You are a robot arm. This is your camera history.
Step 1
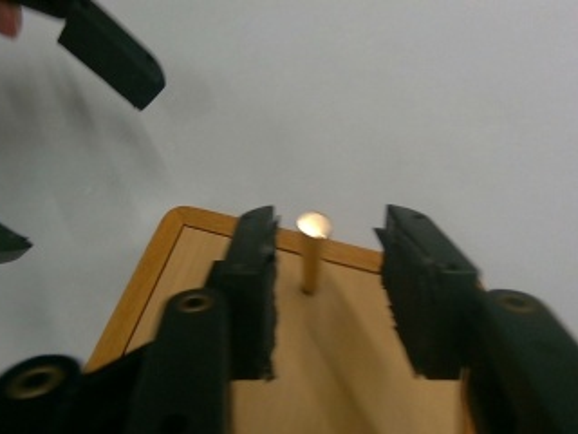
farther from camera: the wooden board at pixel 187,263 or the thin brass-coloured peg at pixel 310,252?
the wooden board
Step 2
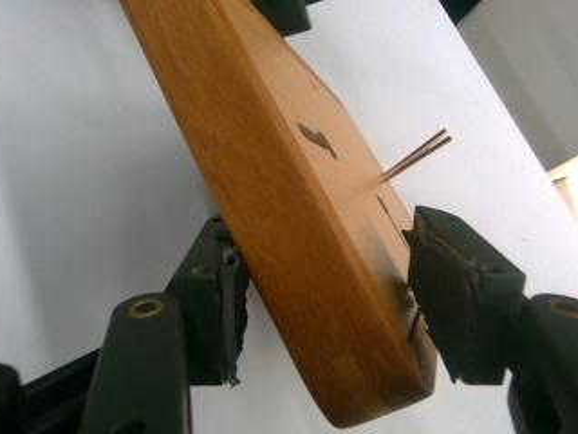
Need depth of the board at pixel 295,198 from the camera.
7 centimetres
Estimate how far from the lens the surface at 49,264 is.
14 centimetres
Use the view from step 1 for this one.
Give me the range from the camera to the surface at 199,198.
18 centimetres
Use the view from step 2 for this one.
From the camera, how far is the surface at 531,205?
36 centimetres
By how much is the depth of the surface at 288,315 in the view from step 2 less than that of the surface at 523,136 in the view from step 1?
13 centimetres
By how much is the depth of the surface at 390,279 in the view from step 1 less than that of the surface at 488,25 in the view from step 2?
148 centimetres
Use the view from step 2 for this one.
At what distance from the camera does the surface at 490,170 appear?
35 centimetres
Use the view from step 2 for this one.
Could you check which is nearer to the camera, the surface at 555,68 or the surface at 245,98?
the surface at 245,98
